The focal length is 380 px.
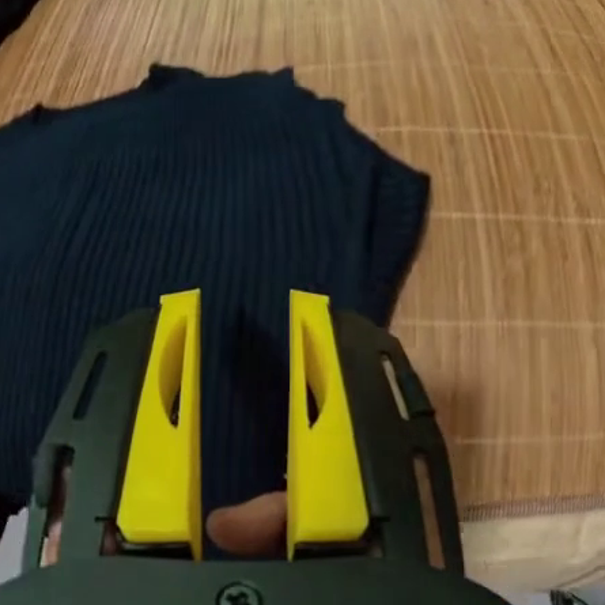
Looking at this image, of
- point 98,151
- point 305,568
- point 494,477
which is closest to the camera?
point 305,568

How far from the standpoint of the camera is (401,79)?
0.29 m

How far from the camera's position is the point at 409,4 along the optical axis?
30.6cm

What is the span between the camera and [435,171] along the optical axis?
0.26 m

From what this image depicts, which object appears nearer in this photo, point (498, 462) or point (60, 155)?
point (498, 462)

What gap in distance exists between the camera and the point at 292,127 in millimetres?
258

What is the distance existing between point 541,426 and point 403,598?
0.22m

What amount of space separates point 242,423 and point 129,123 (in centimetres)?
27.1

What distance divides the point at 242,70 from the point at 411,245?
22.8cm

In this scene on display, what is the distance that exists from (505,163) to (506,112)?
5.2 centimetres

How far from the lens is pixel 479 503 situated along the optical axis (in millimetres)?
206

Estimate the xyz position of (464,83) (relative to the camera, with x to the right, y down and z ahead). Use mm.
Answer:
(140, -180, 278)

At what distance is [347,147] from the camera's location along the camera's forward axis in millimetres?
239

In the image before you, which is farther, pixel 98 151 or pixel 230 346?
pixel 98 151

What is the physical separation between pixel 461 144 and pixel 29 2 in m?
0.70

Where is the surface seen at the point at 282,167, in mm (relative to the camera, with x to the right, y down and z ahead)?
(-12, -91, 249)

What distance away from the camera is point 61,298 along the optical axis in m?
0.25

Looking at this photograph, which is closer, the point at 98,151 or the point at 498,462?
the point at 498,462

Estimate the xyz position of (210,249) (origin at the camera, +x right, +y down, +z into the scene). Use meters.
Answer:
(-0.060, -0.035, 0.241)

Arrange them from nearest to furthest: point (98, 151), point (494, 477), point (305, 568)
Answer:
point (305, 568), point (494, 477), point (98, 151)

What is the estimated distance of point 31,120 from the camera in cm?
32.1

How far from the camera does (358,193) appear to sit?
0.738ft

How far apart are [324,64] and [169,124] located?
0.14 metres
